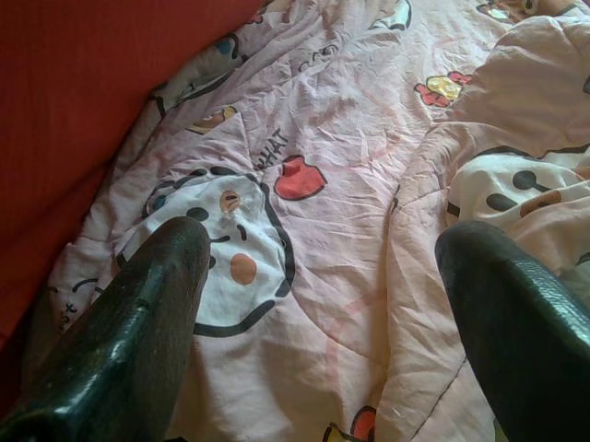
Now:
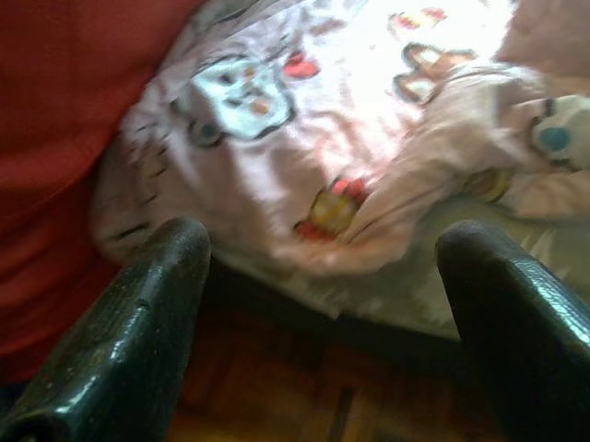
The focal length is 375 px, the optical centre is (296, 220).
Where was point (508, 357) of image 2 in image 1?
on the gripper
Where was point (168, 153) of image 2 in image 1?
hidden
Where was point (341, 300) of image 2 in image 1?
out of view
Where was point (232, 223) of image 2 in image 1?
out of view
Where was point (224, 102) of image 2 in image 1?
hidden
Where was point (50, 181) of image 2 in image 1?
out of view
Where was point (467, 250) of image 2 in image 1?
on the gripper
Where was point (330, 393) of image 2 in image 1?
out of view
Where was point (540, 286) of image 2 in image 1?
on the gripper
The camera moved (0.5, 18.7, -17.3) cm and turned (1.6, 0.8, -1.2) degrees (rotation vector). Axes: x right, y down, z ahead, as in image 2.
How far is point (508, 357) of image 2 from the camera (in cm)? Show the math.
Same point in image 1: it moves with the camera, so can't triangulate
Depth ≈ 7.0 cm
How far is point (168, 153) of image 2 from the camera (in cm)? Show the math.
Same point in image 1: hidden, so can't triangulate
Depth ≈ 50.1 cm
